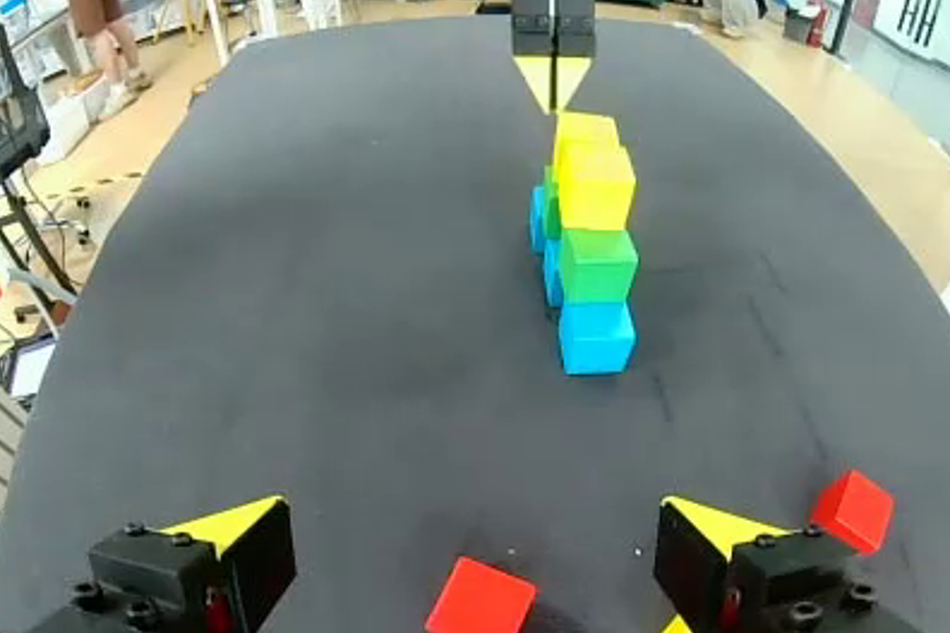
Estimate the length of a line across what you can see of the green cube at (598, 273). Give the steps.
Real span: about 3.4 cm
Edges: (598, 231), (598, 303)
Apparent span = 303 - 231 = 72 px
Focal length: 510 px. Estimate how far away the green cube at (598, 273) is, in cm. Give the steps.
Depth = focal length * real span / apparent span = 510 * 3.4 / 72 = 24.1 cm
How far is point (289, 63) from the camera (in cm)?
52.8
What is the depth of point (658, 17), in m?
3.013
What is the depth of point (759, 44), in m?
2.916
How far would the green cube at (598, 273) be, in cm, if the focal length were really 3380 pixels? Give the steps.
Depth = focal length * real span / apparent span = 3380 * 3.4 / 72 = 159.6 cm
